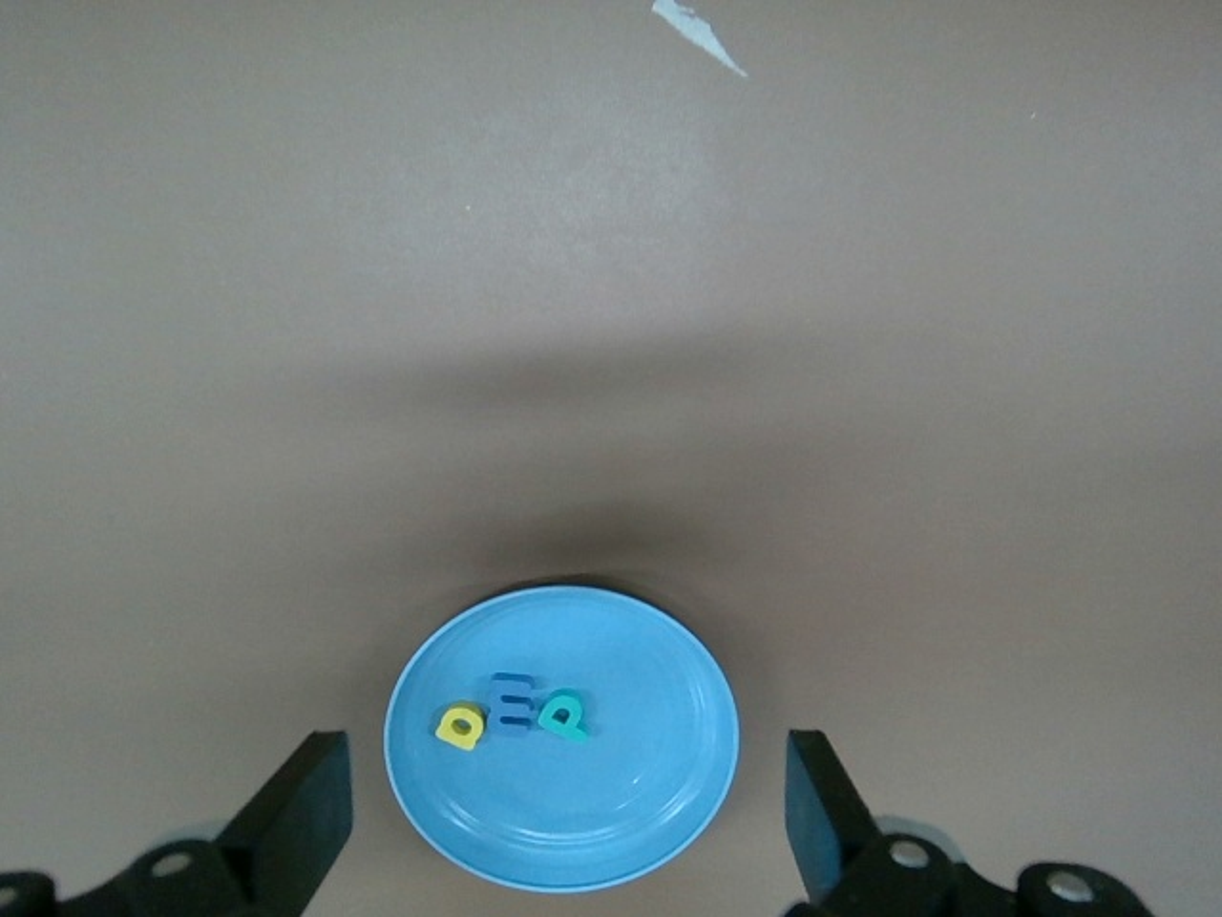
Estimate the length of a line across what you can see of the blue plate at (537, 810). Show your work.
Actual size ≈ 19.7 cm
Edge pixels: (384, 738), (737, 738)
Apparent size = 737 - 384 = 353 px
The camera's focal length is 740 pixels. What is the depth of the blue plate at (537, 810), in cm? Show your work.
Distance = focal length × actual size / apparent size = 740 × 19.7 / 353 = 41.3 cm
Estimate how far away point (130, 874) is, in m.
0.102
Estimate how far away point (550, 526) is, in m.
0.406
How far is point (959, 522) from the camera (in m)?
0.418
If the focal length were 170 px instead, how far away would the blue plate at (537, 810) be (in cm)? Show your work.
Distance = focal length × actual size / apparent size = 170 × 19.7 / 353 = 9.5 cm
